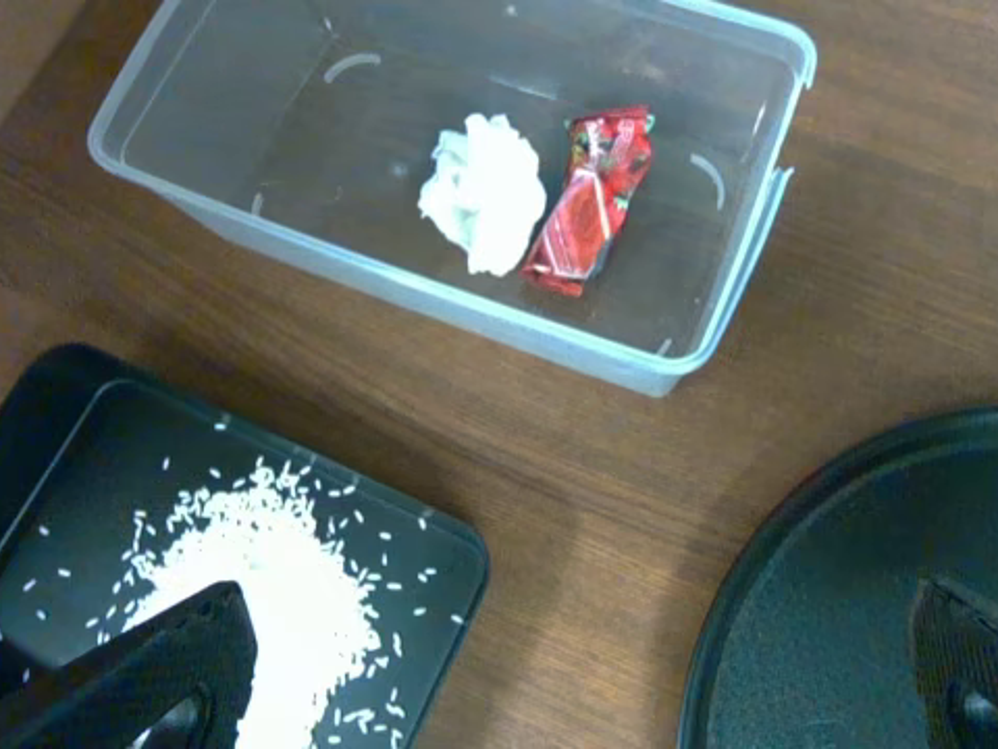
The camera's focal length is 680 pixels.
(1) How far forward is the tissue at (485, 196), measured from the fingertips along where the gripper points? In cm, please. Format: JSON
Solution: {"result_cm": 30.8}
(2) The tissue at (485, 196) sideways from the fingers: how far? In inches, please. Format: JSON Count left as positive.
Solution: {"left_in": 2.2}
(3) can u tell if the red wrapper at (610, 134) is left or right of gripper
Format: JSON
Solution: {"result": "right"}
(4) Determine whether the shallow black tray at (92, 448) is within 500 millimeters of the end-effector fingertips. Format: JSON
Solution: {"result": true}
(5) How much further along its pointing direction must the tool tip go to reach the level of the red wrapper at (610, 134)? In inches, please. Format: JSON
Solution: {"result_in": 13.6}
